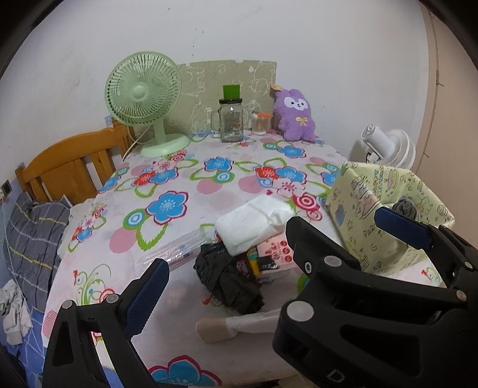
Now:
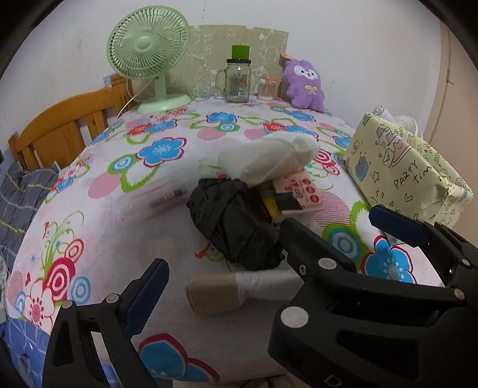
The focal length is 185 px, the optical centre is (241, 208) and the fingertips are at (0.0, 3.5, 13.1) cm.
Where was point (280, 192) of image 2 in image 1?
[261, 256]
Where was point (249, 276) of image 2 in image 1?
[234, 319]
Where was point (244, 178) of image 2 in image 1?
[234, 249]
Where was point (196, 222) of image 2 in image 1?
[201, 279]
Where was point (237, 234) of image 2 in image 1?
[230, 290]
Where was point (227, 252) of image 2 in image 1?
[224, 301]
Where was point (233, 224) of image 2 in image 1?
[226, 284]
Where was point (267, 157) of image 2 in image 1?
[251, 228]
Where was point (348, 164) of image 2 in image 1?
[329, 209]
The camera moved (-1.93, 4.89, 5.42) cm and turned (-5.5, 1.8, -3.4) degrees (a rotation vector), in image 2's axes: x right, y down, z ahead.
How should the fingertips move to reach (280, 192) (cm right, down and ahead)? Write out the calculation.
Match in image 1: (261, 256)
Lens distortion: small
Without the rotation = (261, 256) rotated by (5.5, -1.8, 3.4) degrees = (253, 238)
Parallax in y = 238 − 192 = 46 px
Pixels from centre = 238 − 208 = 30 px
Depth = (focal length × move down − pixels from centre × move ahead) ÷ parallax = (185 × 4.89 − 30 × 5.42) ÷ 46 = (904.65 − 162.6) ÷ 46 = 742.05 ÷ 46 = 16.1 cm
Right of the camera = (x − centre x) × depth ÷ focal length = (280 − 241) × 16.1 ÷ 185 = 3.4 cm
Down from the camera = (y − centre y) × depth ÷ focal length = (192 − 208) × 16.1 ÷ 185 = -1.4 cm
Offset = (right, down, depth) − fingertips = (3.4, -1.4, 16.1) − (0.0, 3.5, 13.1) = (3.4, -4.9, 3.0) cm
Between the fingers? no
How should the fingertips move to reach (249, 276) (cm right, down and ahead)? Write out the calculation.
Match in image 1: (234, 319)
Lens distortion: too large to triangulate
Estimated depth ≈ 10.6 cm
Right of the camera ≈ 0.5 cm
Down from the camera ≈ 4.1 cm
Offset = (right, down, depth) − fingertips = (0.5, 4.1, 10.6) − (0.0, 3.5, 13.1) = (0.5, 0.6, -2.5) cm
Between the fingers? maybe
